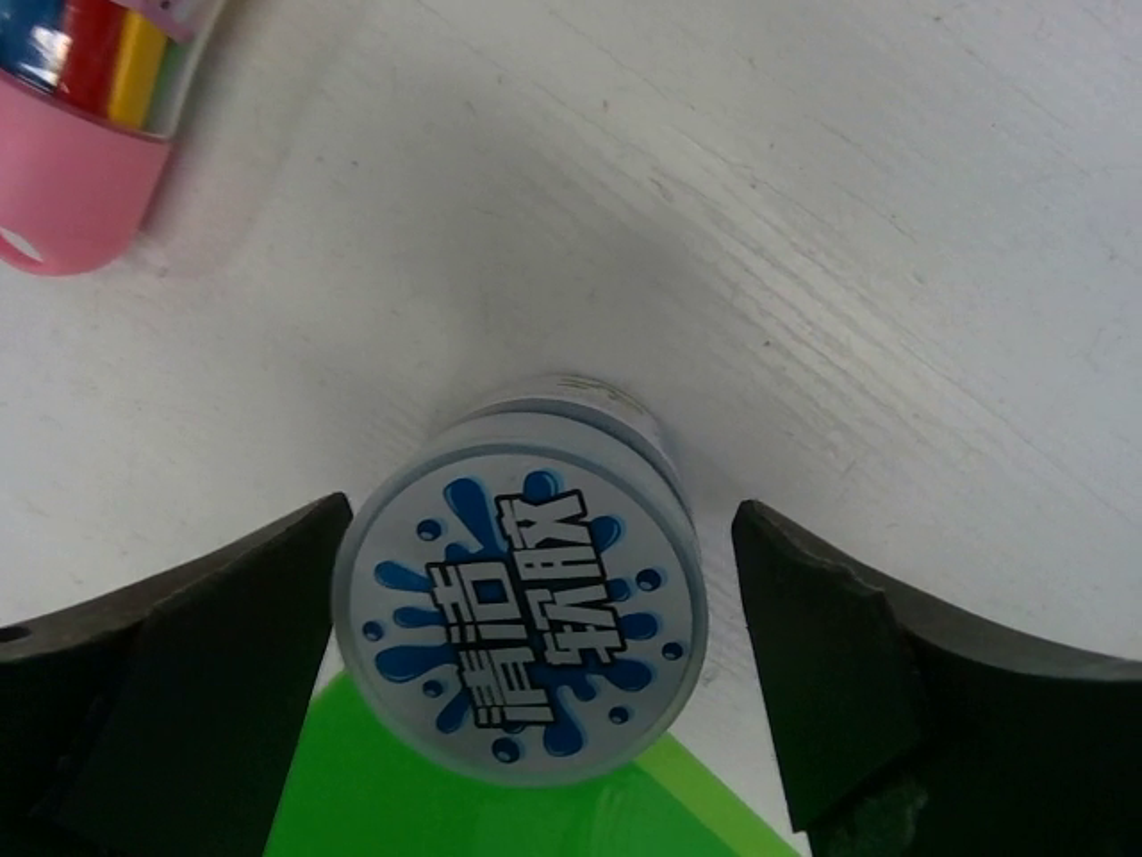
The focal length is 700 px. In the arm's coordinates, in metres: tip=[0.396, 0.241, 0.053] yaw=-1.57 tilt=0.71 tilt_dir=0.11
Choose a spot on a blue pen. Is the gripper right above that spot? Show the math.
Blue pen: at (33, 43)
Going straight down, the gripper lands at: (541, 516)
Error right in the picture ≈ -0.097 m
Error up in the picture ≈ 0.092 m
Picture right, in the arm's axes = (cos(yaw), sin(yaw)) = (cos(-1.57), sin(-1.57)) = (0.001, -1.000)
Picture up, in the arm's axes = (-sin(yaw), cos(yaw)) = (1.000, 0.001)
Move = error right × picture right + error up × picture up = -0.097 × (0.001, -1.000) + 0.092 × (1.000, 0.001) = (0.092, 0.097) m
Goal = tip + move = (0.396, 0.241) + (0.092, 0.097) = (0.488, 0.338) m
Distance to move = √(0.092² + 0.097²) = 0.134 m
Lined up (within 0.02 m)? 0.134 ≥ 0.02, so no
